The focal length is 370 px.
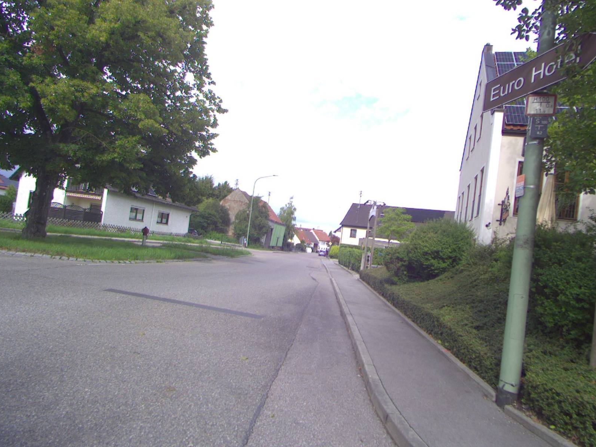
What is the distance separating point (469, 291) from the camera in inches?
243

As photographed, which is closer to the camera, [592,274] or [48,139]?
[592,274]

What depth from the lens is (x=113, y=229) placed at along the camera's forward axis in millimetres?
28572

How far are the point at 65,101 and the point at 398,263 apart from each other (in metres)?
9.79

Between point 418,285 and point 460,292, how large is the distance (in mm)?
1896

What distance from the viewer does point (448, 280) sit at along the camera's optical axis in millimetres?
7557

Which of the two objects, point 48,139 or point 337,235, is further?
point 337,235

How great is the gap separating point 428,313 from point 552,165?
290 cm

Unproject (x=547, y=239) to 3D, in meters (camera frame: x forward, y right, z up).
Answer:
(3.68, 2.59, -0.16)

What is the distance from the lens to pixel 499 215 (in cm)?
1602

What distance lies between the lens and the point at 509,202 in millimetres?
15104

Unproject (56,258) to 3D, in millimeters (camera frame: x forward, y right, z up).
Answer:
(10146, -6454, -910)

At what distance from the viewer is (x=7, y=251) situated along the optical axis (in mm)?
9875

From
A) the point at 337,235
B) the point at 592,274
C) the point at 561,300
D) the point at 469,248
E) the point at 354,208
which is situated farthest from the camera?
the point at 337,235

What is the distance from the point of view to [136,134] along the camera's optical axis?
41.5 ft

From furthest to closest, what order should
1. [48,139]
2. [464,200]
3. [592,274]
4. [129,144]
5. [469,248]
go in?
[464,200] → [48,139] → [129,144] → [469,248] → [592,274]

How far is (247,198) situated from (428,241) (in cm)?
5389

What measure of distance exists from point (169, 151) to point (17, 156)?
467cm

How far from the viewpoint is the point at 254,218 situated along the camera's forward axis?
54.0 m

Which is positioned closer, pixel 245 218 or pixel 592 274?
pixel 592 274

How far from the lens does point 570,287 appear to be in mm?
3334

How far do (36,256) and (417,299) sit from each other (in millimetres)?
9697

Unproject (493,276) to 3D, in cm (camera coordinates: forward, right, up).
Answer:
(611, 335, -88)
